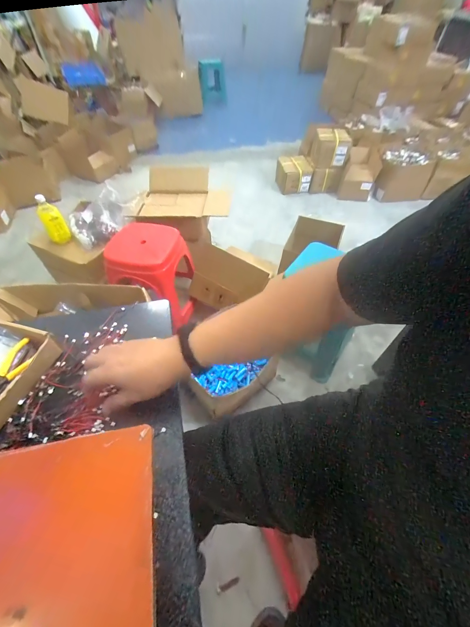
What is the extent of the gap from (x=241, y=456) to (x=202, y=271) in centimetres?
80.5

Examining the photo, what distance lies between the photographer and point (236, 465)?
0.450m

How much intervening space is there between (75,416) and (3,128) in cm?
249.0

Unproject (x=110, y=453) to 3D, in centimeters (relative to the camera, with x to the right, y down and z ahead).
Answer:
(-11.5, 13.1, 24.5)

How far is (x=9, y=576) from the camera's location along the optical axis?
19.2 cm

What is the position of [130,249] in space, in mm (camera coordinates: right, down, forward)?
(-401, -245, 1013)

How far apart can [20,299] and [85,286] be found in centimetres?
24.8

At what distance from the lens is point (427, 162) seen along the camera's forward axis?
1.797 meters

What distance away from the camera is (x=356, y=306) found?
358mm

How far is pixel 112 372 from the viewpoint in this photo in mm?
330

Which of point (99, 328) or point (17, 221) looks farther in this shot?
point (17, 221)

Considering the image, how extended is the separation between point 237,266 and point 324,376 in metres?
0.613

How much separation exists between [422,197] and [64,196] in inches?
107.96

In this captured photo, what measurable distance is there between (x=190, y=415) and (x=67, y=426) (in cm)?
73.8

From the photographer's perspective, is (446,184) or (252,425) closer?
(252,425)

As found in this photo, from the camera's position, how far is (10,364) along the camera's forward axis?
39.1 cm

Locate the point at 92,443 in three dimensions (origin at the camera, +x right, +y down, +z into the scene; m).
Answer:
(-0.134, 0.122, 0.247)

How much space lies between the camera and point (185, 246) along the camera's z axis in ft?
3.705

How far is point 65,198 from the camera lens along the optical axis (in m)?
1.972

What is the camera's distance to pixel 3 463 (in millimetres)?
233

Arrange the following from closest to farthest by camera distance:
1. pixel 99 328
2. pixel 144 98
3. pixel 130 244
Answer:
1. pixel 99 328
2. pixel 130 244
3. pixel 144 98

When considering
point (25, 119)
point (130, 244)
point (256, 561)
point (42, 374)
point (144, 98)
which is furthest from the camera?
point (144, 98)
